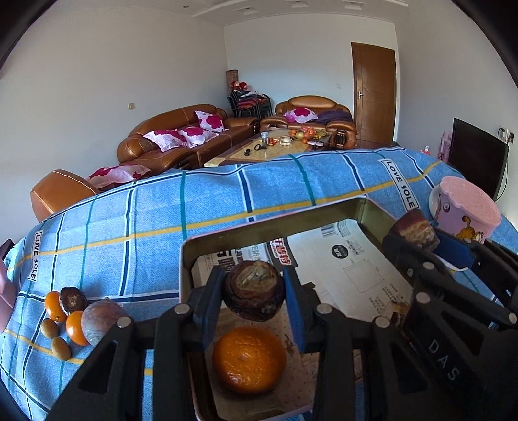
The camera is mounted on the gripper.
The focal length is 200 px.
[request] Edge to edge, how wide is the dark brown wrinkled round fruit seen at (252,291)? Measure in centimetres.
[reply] 3.3 centimetres
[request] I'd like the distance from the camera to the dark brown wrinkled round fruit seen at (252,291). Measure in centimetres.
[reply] 9.7 centimetres
